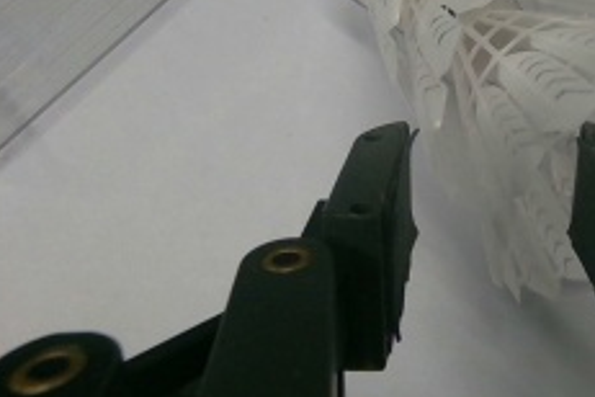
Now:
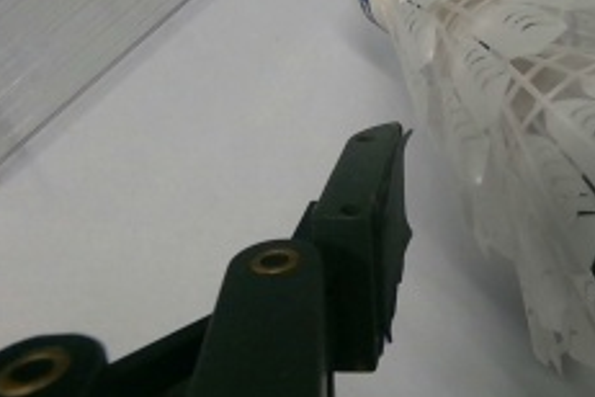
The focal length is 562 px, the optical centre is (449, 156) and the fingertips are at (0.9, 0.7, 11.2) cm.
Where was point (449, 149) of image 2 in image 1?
[416, 101]
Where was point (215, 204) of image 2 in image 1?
[211, 174]
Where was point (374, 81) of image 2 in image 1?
[356, 54]
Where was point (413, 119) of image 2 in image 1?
[388, 82]
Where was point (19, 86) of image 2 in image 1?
[24, 70]
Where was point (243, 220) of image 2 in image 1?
[237, 187]
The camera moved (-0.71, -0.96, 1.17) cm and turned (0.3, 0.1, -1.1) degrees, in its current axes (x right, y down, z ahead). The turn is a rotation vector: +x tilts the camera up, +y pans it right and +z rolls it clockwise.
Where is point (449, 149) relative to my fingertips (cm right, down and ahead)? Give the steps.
In image 1: (416, 101)
Lens distortion: small
With the camera's turn undone = (416, 101) rotated by (-0.3, -0.1, 1.1) degrees = (416, 103)
Parallax in y = 103 − 149 = -46 px
Pixels from centre = 103 − 156 = -53 px
Depth = (focal length × move down − pixels from centre × move ahead) / parallax = (562 × (-0.96) − (-53) × 1.17) / (-46) = (-539.52 − (-62.01)) / (-46) = -477.51 / (-46) = 10.4 cm
Right of the camera = (x − centre x) × depth / focal length = (449 − 449) × 10.4 / 562 = 0.0 cm
Down from the camera = (y − centre y) × depth / focal length = (149 − 156) × 10.4 / 562 = -0.1 cm
From the fingertips = (right, down, depth) − fingertips = (0.0, -0.1, 10.4) − (0.9, 0.7, 11.2) = (-0.9, -0.8, -0.8) cm
Between the fingers? maybe
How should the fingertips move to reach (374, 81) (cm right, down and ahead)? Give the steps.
In image 1: (356, 54)
Lens distortion: small
With the camera's turn undone = (356, 54) rotated by (-0.3, -0.1, 1.1) degrees = (357, 55)
Parallax in y = 55 − 81 = -26 px
Pixels from centre = 55 − 156 = -101 px
Depth = (focal length × move down − pixels from centre × move ahead) / parallax = (562 × (-0.96) − (-101) × 1.17) / (-26) = (-539.52 − (-118.17)) / (-26) = -421.35 / (-26) = 16.2 cm
Right of the camera = (x − centre x) × depth / focal length = (374 − 449) × 16.2 / 562 = -2.2 cm
Down from the camera = (y − centre y) × depth / focal length = (81 − 156) × 16.2 / 562 = -2.2 cm
From the fingertips = (right, down, depth) − fingertips = (-2.2, -2.2, 16.2) − (0.9, 0.7, 11.2) = (-3.1, -2.9, 5.0) cm
Between the fingers? no
